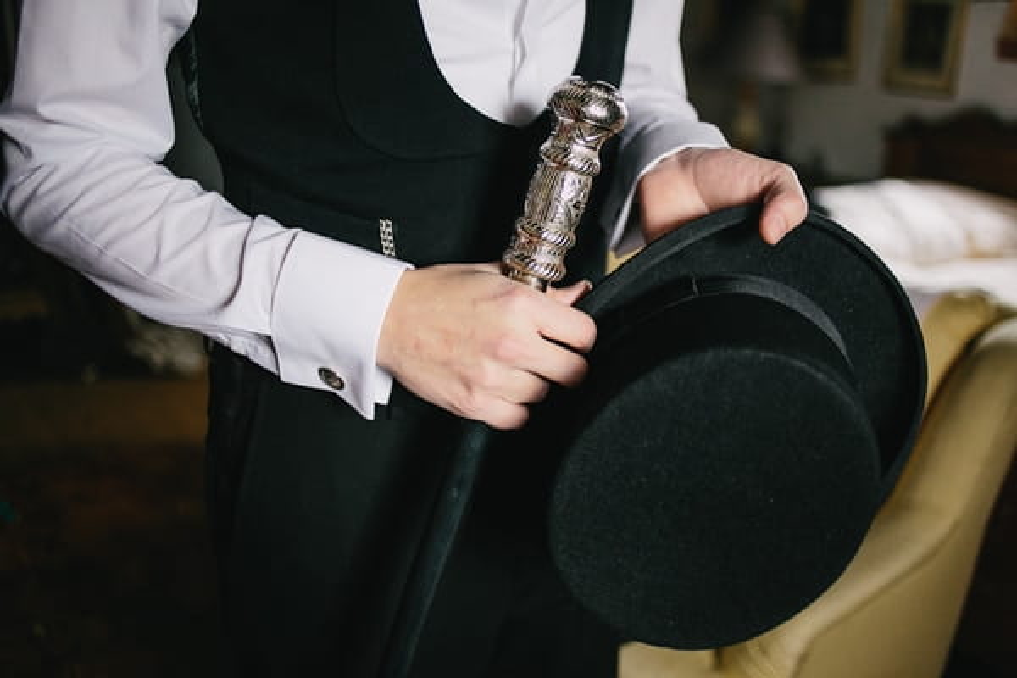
How far does the engraved silver handle @ <563, 180> lie from the point of view of this shot, in m? Leave out the unit.
0.642
How far does the spot at pixel <114, 204> lie from the point of view of this shot, in m? Leave out the unit.
0.644
How far does the spot at pixel <460, 99> lie from the point of view of this shot, in m? Leave out the unit.
0.717
